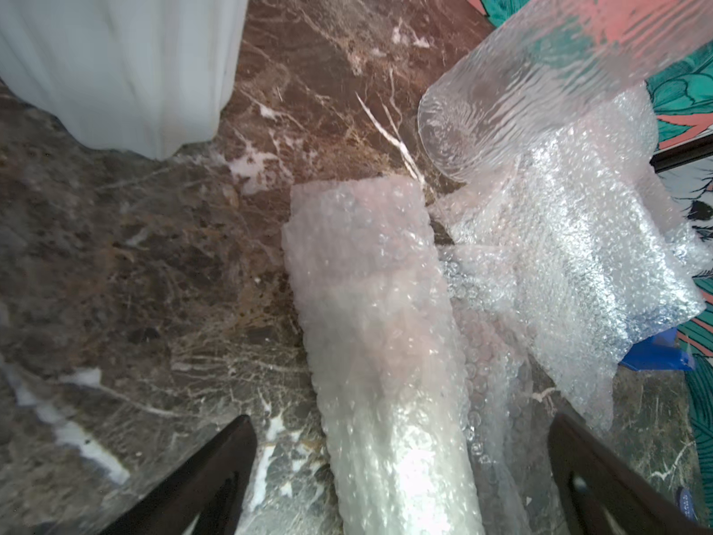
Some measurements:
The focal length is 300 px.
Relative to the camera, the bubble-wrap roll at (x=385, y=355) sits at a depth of 5 in.
